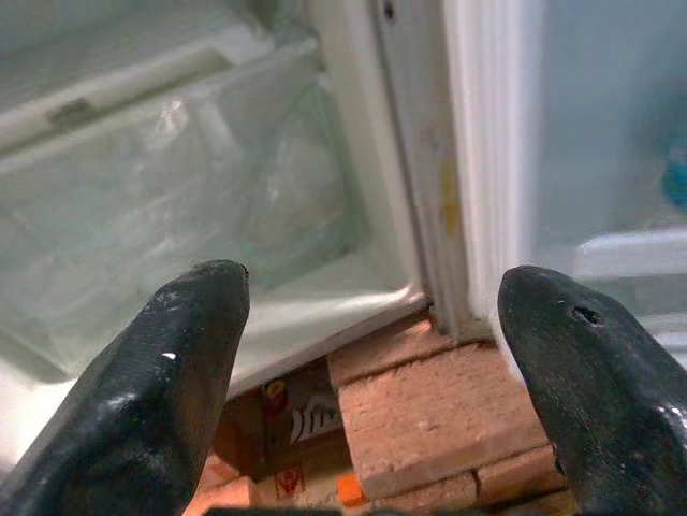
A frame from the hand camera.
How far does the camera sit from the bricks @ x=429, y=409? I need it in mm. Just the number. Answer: 395
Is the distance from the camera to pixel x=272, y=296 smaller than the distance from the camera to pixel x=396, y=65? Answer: no
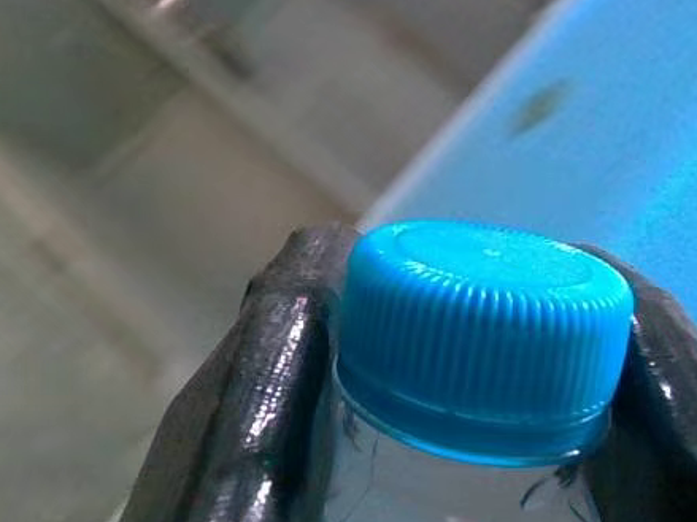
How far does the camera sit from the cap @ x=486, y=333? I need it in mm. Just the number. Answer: 58
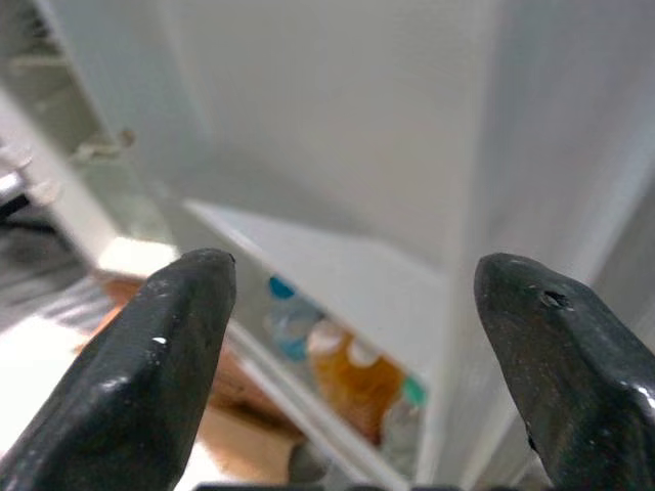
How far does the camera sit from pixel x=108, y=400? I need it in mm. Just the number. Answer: 55
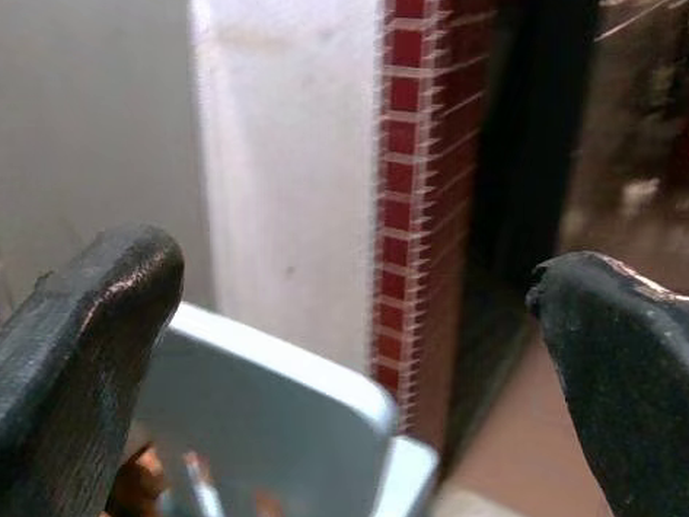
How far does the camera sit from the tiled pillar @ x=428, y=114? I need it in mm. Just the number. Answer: 705
